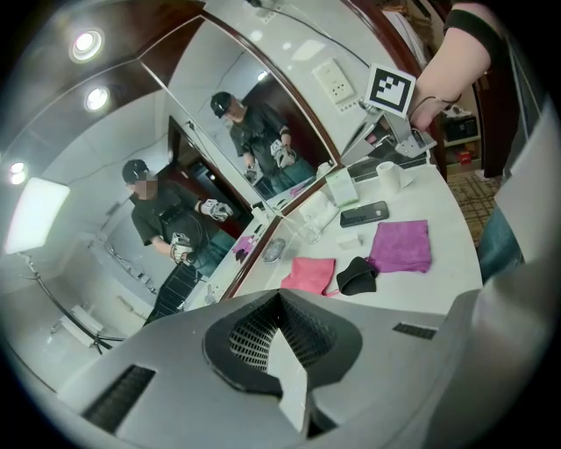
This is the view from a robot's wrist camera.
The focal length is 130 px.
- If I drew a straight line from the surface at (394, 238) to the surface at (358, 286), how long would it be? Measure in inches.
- approx. 6.1 in
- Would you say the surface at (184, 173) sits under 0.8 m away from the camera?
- no
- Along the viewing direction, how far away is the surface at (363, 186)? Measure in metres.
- approx. 0.520 m
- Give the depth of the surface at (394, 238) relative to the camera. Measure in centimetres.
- approx. 27.2 cm
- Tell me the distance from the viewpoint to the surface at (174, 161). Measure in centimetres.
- approx. 132.5 cm
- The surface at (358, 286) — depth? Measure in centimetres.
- approx. 25.9 cm
